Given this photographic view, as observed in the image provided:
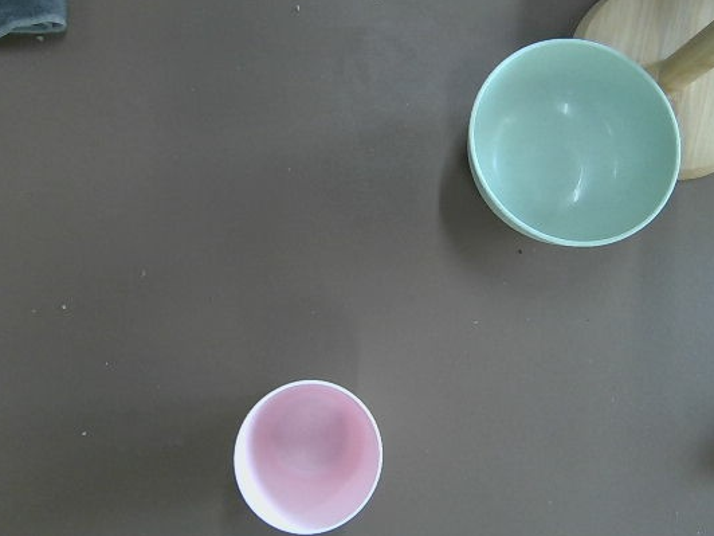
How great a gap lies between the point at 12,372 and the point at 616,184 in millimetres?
411

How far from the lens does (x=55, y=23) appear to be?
1.374 ft

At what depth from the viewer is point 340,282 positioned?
0.418 metres

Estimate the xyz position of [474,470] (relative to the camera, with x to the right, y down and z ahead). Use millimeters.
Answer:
(76, 132, 408)

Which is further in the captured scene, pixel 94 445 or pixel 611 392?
pixel 611 392

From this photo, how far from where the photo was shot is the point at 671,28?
447 mm

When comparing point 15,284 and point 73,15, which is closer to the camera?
point 15,284

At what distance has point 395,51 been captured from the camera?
1.452 ft

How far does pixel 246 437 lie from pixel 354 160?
0.201m

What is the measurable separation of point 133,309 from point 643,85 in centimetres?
35.9

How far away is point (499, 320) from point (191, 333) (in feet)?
0.676

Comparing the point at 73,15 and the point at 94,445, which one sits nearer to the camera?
the point at 94,445

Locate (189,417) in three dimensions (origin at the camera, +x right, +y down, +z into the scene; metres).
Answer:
(-0.107, 0.095, 0.400)

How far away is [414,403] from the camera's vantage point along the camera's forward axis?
1.349ft

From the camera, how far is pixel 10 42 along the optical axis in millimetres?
424

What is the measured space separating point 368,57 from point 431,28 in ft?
0.169

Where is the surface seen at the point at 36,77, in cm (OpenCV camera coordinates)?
(-22.0, -13.1, 42.2)

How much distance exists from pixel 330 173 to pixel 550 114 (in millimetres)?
158

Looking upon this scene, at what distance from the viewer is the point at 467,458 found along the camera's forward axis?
0.409 metres

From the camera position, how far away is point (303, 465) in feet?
1.310

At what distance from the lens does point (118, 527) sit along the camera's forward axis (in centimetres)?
38.9
